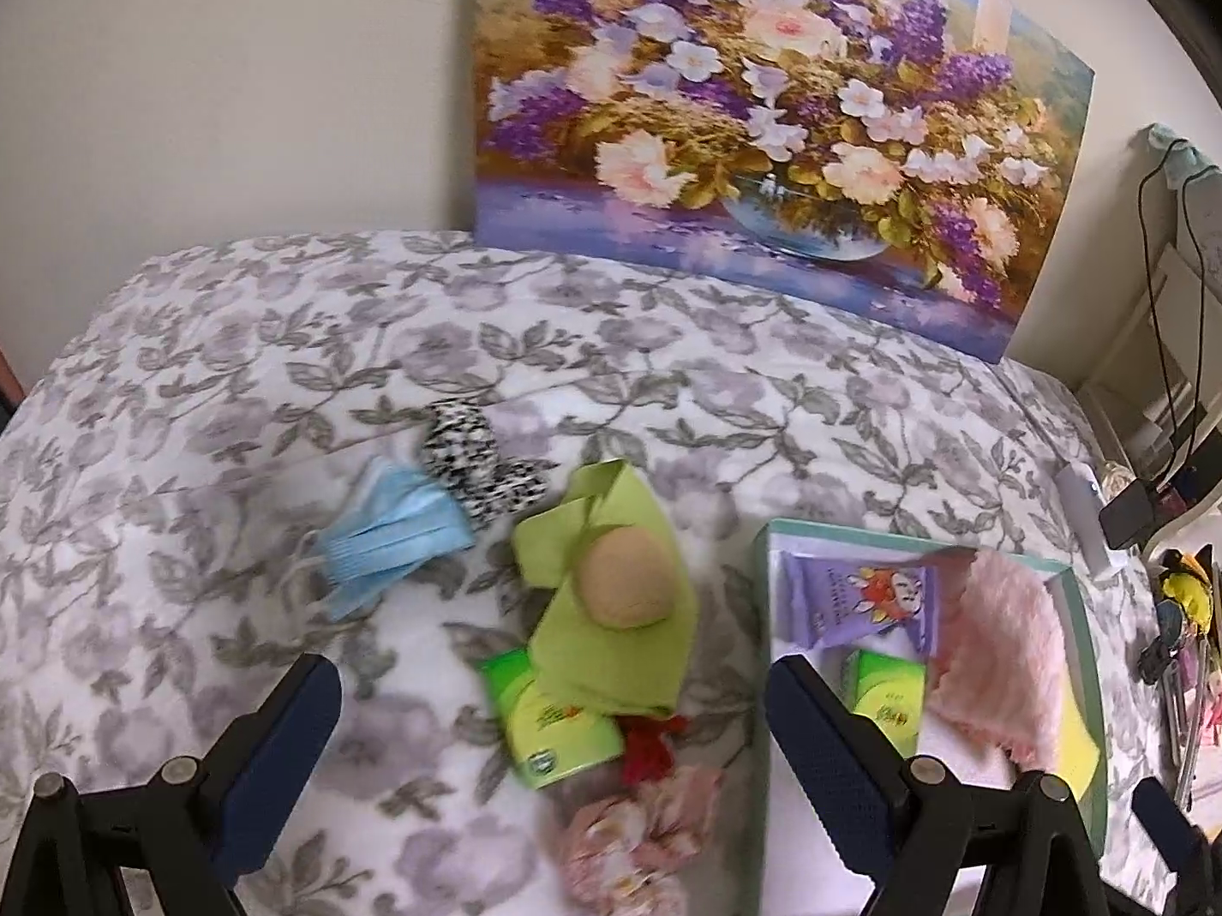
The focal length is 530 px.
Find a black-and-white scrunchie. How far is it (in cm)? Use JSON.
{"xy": [479, 463], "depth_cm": 26.2}
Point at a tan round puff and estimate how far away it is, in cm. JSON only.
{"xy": [625, 579], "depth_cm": 24.7}
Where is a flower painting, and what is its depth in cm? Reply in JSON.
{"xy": [775, 112], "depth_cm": 32.2}
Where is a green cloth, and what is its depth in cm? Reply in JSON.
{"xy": [629, 652], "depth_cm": 24.2}
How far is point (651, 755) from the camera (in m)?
0.217
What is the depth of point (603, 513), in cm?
27.9
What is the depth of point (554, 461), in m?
0.329
